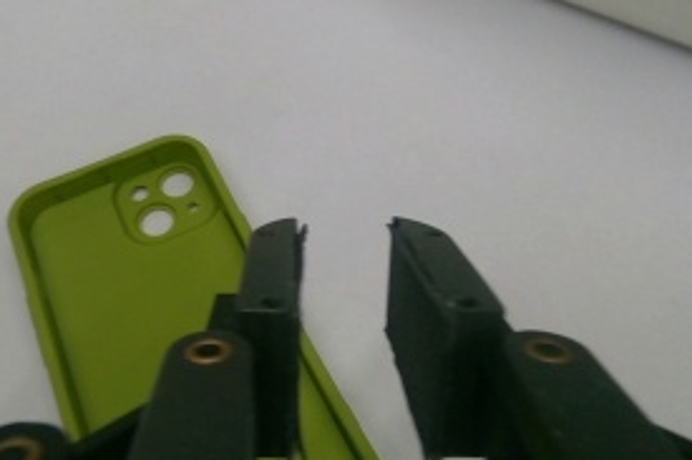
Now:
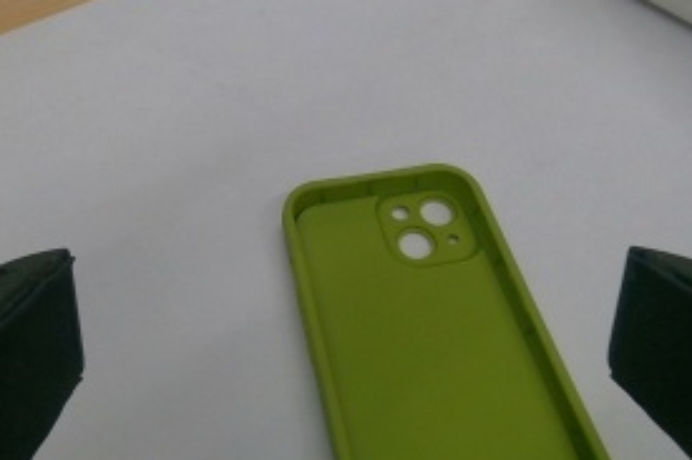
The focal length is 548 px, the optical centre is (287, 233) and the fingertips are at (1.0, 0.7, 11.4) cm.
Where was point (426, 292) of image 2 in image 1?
[166, 266]
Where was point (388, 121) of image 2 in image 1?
[127, 102]
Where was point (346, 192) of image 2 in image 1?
[79, 185]
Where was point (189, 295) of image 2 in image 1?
out of view
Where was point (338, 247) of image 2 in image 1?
[75, 244]
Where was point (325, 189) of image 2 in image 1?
[56, 188]
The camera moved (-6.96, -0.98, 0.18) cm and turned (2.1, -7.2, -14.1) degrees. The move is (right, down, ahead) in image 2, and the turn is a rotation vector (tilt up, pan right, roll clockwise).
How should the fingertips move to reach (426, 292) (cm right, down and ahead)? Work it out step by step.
In image 1: (166, 266)
Lens distortion: small
With the camera's turn undone = (166, 266) rotated by (-2.1, 7.2, 14.1) degrees = (229, 264)
Parallax in x = 229 - 426 = -197 px
Pixels from centre = 229 - 287 = -58 px
Depth = (focal length × move right - pixels from centre × move ahead) / parallax = (548 × (-6.96) - (-58) × 0.18) / (-197) = (-3814.08 - (-10.44)) / (-197) = -3803.64 / (-197) = 19.3 cm
Right of the camera = (x - centre x) × depth / focal length = (426 - 287) × 19.3 / 548 = 4.9 cm
Down from the camera = (y - centre y) × depth / focal length = (292 - 233) × 19.3 / 548 = 2.1 cm
Offset = (right, down, depth) - fingertips = (4.9, 2.1, 19.3) - (1.0, 0.7, 11.4) = (3.9, 1.4, 7.9) cm
Between the fingers? no
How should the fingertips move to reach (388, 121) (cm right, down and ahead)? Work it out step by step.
In image 1: (127, 102)
Lens distortion: small
With the camera's turn undone = (127, 102) rotated by (-2.1, 7.2, 14.1) degrees = (233, 100)
Parallax in x = 233 - 388 = -155 px
Pixels from centre = 233 - 287 = -54 px
Depth = (focal length × move right - pixels from centre × move ahead) / parallax = (548 × (-6.96) - (-54) × 0.18) / (-155) = (-3814.08 - (-9.72)) / (-155) = -3804.36 / (-155) = 24.5 cm
Right of the camera = (x - centre x) × depth / focal length = (388 - 287) × 24.5 / 548 = 4.5 cm
Down from the camera = (y - centre y) × depth / focal length = (121 - 233) × 24.5 / 548 = -5.0 cm
Offset = (right, down, depth) - fingertips = (4.5, -5.0, 24.5) - (1.0, 0.7, 11.4) = (3.5, -5.7, 13.1) cm
Between the fingers? no
